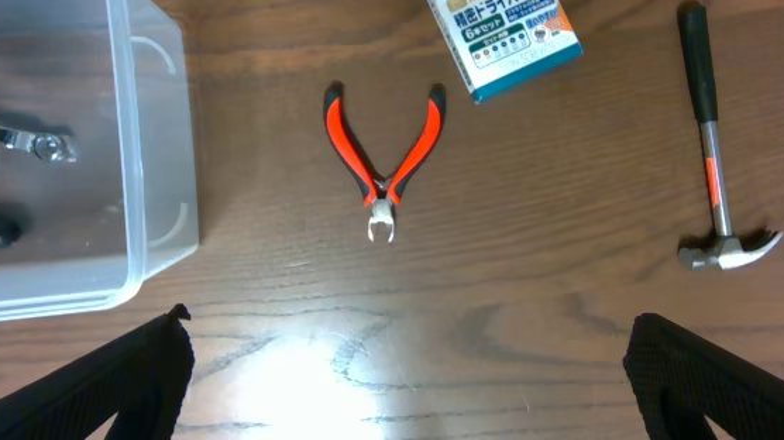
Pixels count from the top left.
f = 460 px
* **tool tip to the pliers seen at (382, 192) along axis:** 21 cm
* **L/R offset to the hammer seen at (726, 255):** 22 cm to the right
* **L/R of the pliers seen at (382, 192) w.r.t. gripper:** Left
